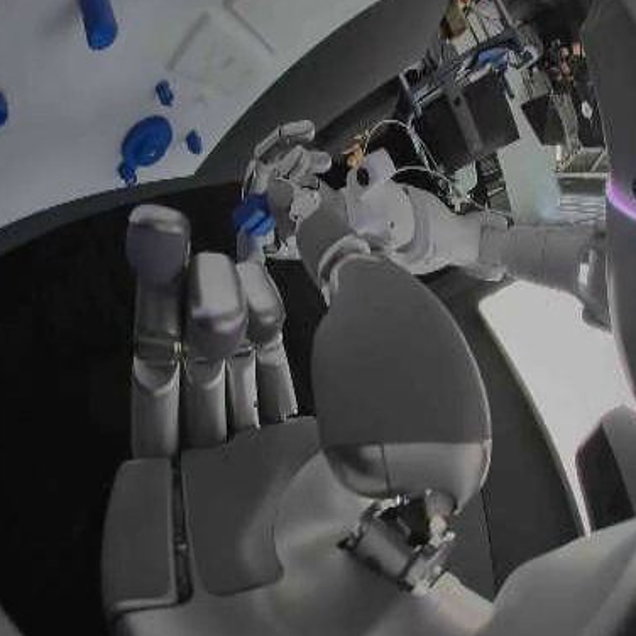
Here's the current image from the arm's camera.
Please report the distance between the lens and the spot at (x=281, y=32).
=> I'd say 6.5 inches.
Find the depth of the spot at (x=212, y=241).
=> The spot at (x=212, y=241) sits about 35.1 inches away.
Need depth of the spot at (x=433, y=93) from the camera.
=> That's 33.7 inches.
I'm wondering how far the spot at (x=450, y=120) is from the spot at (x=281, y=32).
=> Estimated: 44.6 inches.
